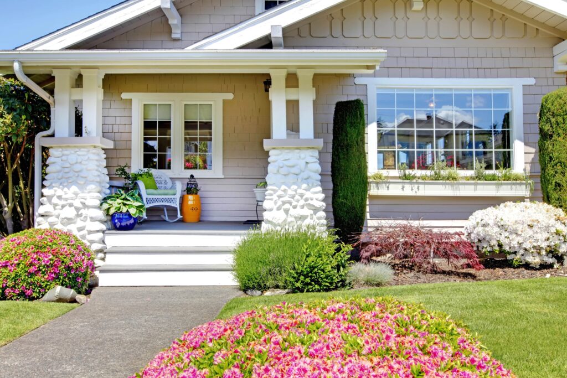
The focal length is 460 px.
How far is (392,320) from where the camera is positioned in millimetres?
2170

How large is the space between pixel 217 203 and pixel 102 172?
6.83ft

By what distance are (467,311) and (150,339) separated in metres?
2.70

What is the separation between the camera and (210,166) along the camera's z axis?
7832mm

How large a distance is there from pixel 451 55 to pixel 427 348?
6.65m

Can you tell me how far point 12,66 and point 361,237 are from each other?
16.3 ft

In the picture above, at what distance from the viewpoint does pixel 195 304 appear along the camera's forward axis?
190 inches

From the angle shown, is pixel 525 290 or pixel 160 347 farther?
pixel 525 290

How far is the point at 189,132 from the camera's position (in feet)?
25.7

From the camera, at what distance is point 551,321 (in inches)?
146

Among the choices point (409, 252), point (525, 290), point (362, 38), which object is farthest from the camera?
point (362, 38)

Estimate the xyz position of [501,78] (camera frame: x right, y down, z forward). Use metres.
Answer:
(3.52, -1.78, 7.47)

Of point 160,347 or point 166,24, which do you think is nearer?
point 160,347

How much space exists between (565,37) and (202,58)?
5860mm

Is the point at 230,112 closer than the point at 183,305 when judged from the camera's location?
No

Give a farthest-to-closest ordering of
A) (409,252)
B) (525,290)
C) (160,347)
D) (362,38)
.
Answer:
(362,38) > (409,252) > (525,290) > (160,347)

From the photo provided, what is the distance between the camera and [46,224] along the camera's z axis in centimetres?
602

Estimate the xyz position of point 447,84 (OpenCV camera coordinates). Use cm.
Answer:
(265, -169, 746)

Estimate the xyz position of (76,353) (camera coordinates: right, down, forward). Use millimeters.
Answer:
(-1532, 1219, 3418)

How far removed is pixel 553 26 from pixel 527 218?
142 inches

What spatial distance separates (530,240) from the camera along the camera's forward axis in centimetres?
570

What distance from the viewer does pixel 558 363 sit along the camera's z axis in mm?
2963

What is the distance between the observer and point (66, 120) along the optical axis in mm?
6129
